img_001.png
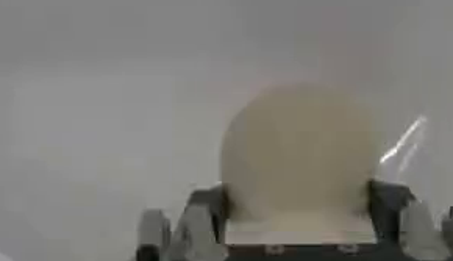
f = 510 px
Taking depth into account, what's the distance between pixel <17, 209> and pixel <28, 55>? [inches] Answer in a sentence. It's about 3.3 inches.
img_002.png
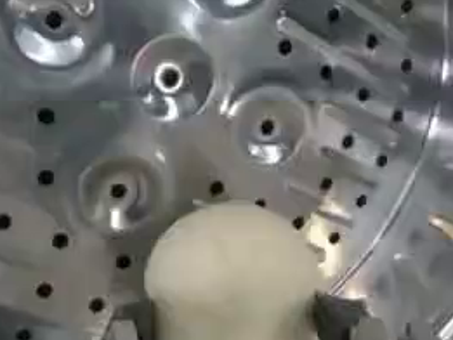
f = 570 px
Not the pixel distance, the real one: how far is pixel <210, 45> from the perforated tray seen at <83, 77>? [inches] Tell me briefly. roughly 2.1 inches
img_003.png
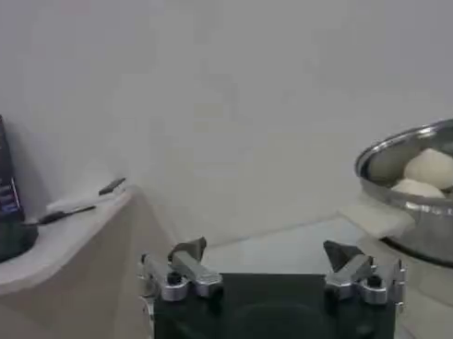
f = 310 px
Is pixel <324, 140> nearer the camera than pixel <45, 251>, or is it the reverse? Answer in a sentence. Pixel <45, 251> is in front.
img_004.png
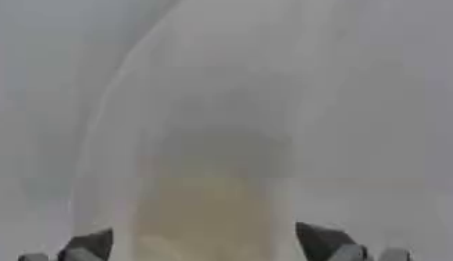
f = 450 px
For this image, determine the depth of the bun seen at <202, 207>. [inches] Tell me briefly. 10.3 inches, roughly.
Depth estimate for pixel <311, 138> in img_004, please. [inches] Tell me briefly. Somewhere near 10.4 inches.
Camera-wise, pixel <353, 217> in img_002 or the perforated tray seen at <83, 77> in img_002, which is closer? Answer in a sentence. It's the perforated tray seen at <83, 77> in img_002.
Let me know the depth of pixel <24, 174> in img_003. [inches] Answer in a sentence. That's 30.9 inches.
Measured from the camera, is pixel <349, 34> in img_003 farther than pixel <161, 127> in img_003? No
